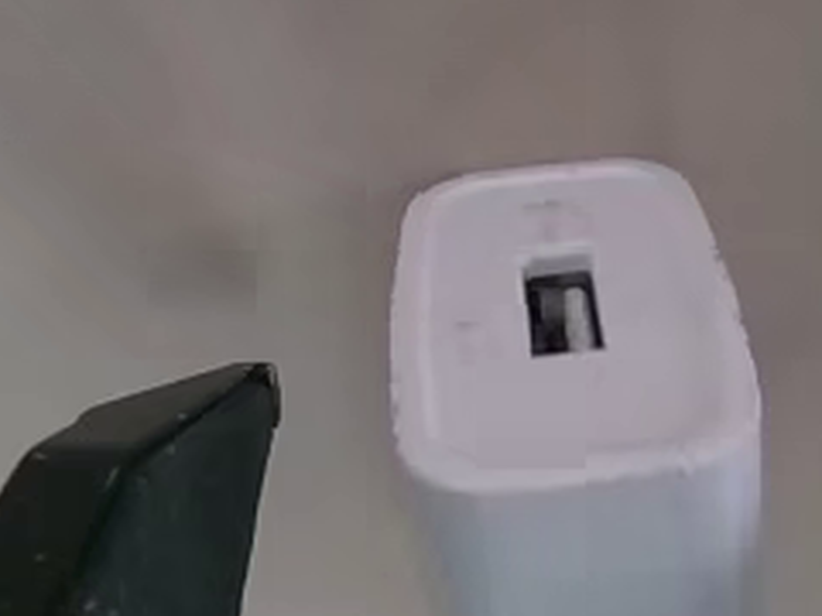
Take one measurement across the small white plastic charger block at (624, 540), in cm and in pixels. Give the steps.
True size ~ 2.1 cm
Edges: (428, 564), (758, 525)
Size in pixels = sqrt((758 - 428)**2 + (564 - 525)**2) = 332 px
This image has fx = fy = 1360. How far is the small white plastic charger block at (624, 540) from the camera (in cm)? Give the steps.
Depth = focal length * true size / size in pixels = 1360 * 2.1 / 332 = 8.6 cm
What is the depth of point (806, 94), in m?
0.104
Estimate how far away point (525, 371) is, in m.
0.090
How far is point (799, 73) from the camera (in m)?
0.103
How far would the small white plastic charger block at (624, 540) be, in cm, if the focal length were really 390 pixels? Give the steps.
Depth = focal length * true size / size in pixels = 390 * 2.1 / 332 = 2.5 cm
